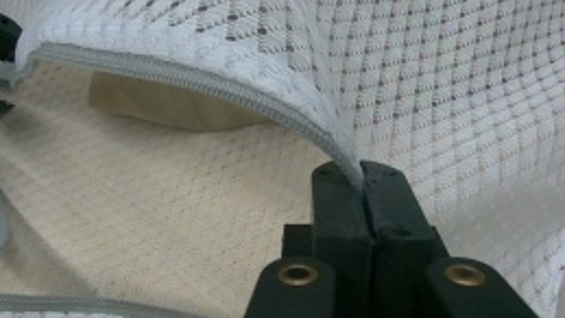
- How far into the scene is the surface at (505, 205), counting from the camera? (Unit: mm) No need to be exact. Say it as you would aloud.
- one hundred forty-two millimetres
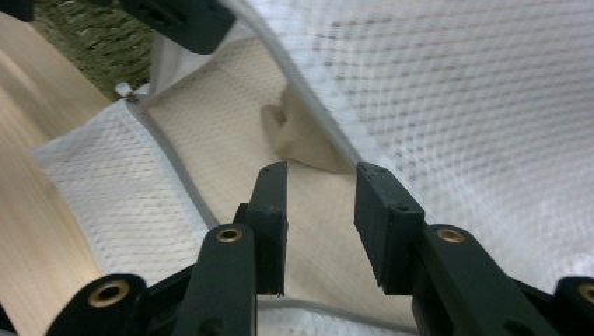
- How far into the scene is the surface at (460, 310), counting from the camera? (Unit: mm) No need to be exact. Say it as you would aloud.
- fifty millimetres
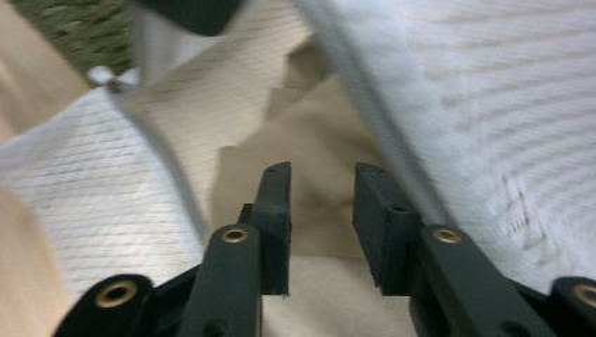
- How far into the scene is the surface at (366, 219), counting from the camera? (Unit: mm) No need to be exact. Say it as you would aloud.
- eighty-five millimetres
